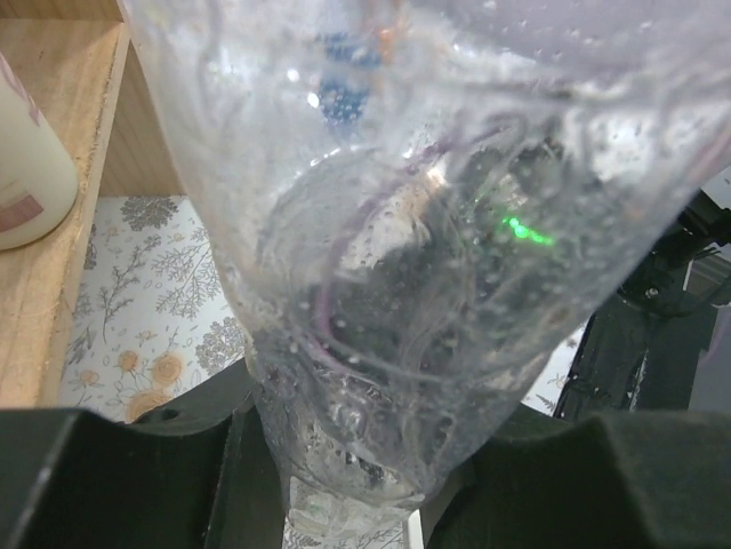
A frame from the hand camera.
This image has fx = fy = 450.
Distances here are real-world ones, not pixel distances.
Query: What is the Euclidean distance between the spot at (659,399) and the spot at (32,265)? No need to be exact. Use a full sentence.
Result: In the real scene, the spot at (659,399) and the spot at (32,265) are separated by 0.56m, point to point.
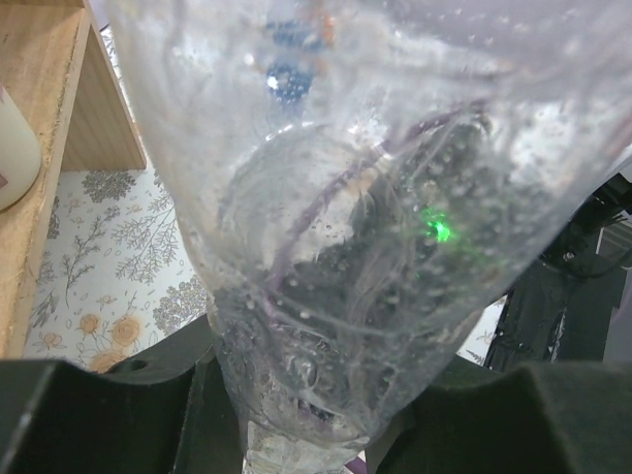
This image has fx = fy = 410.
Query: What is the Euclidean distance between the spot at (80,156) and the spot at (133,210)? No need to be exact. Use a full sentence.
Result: In the real scene, the spot at (80,156) and the spot at (133,210) are separated by 0.09m, point to point.
